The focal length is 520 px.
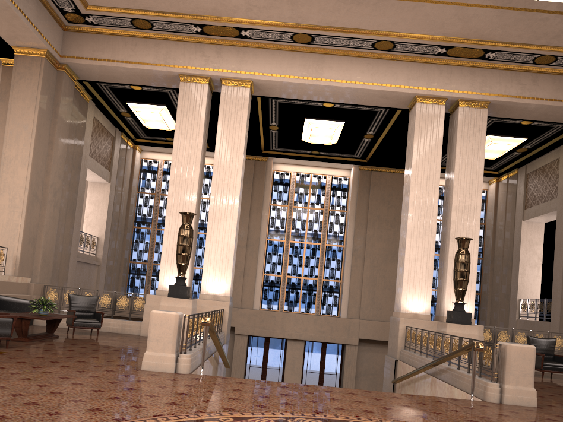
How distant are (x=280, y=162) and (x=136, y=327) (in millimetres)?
10088

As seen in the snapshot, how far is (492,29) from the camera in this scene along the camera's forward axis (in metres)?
11.8

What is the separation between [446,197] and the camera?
13.2m

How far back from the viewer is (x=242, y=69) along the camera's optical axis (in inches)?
512

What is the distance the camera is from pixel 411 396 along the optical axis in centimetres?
675

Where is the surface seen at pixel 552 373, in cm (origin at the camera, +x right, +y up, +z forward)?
(586, -351, 1112)

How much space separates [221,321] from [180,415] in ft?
23.4

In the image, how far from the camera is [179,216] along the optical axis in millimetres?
12553

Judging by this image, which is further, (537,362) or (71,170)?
(71,170)

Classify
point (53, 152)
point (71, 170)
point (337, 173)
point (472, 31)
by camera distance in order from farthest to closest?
point (337, 173) > point (71, 170) > point (53, 152) > point (472, 31)

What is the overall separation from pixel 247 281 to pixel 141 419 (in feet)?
48.5

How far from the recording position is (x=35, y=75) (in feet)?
40.5

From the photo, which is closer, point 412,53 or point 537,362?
point 537,362

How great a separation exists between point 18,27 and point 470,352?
36.1 feet

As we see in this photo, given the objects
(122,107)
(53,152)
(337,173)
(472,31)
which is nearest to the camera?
(472,31)

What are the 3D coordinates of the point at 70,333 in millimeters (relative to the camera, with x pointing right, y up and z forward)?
(-4430, -2578, 10737)

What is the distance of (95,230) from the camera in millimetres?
17255

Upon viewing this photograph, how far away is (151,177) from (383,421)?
16.6 m

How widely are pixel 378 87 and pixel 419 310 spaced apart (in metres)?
5.43

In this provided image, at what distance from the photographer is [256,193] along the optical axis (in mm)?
19546

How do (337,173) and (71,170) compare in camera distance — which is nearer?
(71,170)

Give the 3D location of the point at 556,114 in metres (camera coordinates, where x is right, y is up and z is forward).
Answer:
(6.85, 2.38, 13.45)

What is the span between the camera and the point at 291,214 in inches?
788
